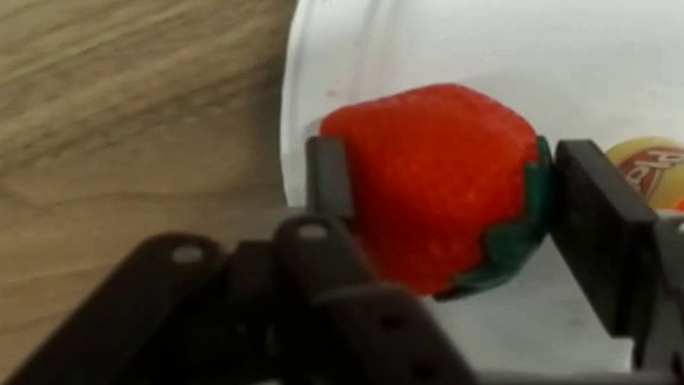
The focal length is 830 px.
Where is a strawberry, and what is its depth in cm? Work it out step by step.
Location: (443, 164)
Opposite edges: (416, 89), (483, 288)
Size in pixels = sqrt((483 - 416)**2 + (288 - 89)**2) = 210 px
Physical size ~ 4.1 cm
Distance = focal length * physical size / size in pixels = 830 * 4.1 / 210 = 16.2 cm
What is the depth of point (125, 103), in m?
0.205
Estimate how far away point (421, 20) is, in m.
0.202
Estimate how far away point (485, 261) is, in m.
0.157
